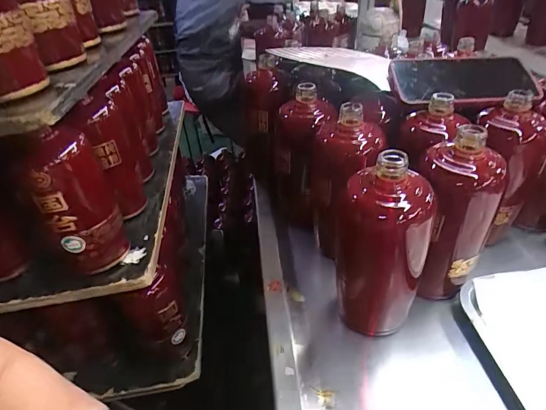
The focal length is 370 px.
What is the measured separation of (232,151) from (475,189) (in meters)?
1.679

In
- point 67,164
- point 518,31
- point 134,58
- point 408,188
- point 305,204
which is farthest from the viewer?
point 518,31

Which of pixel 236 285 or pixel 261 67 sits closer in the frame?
pixel 261 67

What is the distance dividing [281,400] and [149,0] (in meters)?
2.731

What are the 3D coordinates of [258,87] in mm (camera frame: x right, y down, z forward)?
(-24, -189, 596)

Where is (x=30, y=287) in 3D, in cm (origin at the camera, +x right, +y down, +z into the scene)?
(-32.1, 10.9, 49.4)

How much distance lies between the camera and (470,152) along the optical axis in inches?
13.31

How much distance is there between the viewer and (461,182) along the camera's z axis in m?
0.339

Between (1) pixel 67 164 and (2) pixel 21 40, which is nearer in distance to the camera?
(2) pixel 21 40

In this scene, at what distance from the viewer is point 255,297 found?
1352 millimetres

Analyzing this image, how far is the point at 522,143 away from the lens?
41.6cm

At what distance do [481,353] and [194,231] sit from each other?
0.736m

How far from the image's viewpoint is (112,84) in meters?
0.536

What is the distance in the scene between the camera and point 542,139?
1.363 ft

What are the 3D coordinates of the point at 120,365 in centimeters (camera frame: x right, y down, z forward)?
(-24.6, 25.9, 60.3)

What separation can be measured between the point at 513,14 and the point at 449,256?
4.132 ft

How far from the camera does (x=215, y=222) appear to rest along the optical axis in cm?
131.5

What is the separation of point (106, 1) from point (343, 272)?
0.536 m

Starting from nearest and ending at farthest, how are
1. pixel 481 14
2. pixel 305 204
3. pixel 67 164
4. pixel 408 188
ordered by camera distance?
pixel 408 188 < pixel 67 164 < pixel 305 204 < pixel 481 14

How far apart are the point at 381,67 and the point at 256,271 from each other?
0.890 metres

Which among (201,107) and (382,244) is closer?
(382,244)

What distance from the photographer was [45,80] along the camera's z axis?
36.2cm

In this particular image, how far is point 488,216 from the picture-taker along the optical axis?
0.357 metres
